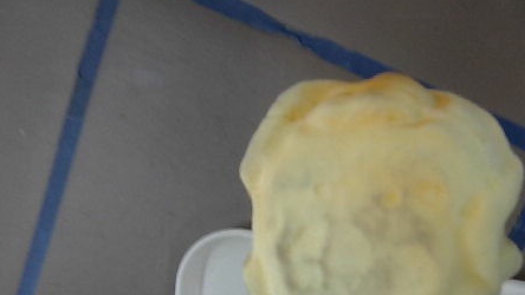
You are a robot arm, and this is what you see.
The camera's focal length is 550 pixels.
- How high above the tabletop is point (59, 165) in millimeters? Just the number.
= 0
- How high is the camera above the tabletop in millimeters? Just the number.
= 276
